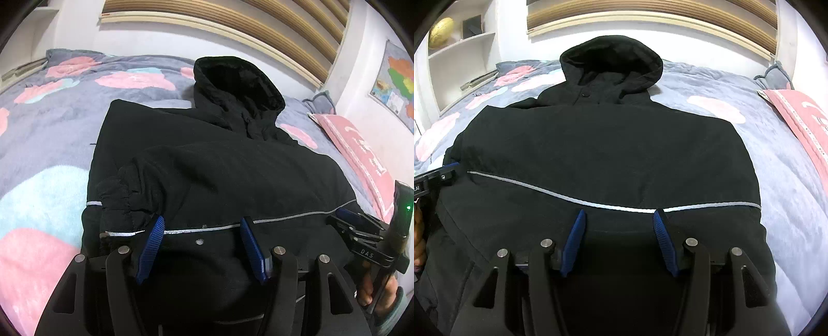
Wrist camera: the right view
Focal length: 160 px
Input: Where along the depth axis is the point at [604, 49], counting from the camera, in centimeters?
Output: The camera is 30.1 cm from the point at [604, 49].
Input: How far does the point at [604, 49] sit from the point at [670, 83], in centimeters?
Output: roughly 24.4 cm
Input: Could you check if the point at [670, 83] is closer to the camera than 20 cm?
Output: No.
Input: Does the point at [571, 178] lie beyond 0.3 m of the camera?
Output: No.
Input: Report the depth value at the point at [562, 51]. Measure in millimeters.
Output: It's about 600 mm away.
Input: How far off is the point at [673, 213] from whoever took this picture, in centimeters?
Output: It's 12.9 cm away.
